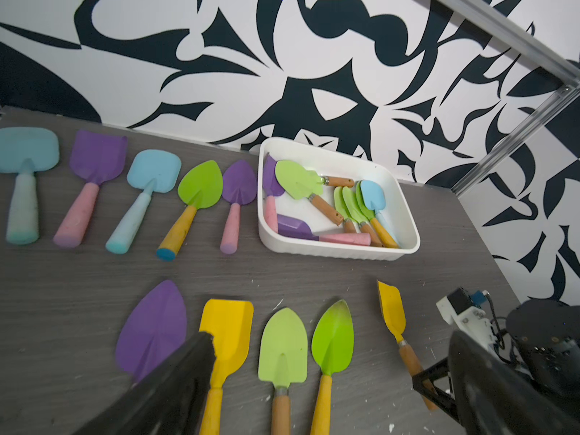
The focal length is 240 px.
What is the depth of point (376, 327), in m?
0.446
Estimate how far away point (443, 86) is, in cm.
59.7
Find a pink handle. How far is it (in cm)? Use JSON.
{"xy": [68, 237], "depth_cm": 31.0}
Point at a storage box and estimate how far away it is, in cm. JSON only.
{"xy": [334, 164], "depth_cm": 60.6}
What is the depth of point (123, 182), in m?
0.412
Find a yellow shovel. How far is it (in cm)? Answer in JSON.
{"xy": [227, 316], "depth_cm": 34.1}
